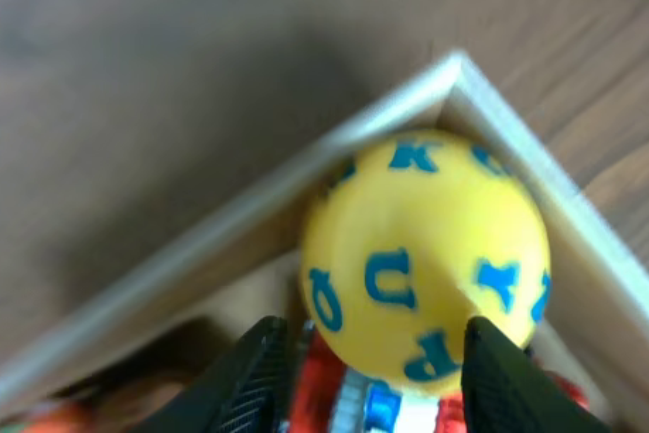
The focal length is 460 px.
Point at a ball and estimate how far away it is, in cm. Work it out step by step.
Pixel: (424, 244)
Opposite edges: (320, 330), (527, 191)
Size in the image = √((527 − 320)² + (330 − 191)²) = 249 px
Real size ≈ 6.0 cm
Distance = focal length × real size / size in the image = 460 × 6.0 / 249 = 11.1 cm
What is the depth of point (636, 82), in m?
0.21
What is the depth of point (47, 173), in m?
0.21
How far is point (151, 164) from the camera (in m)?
0.21
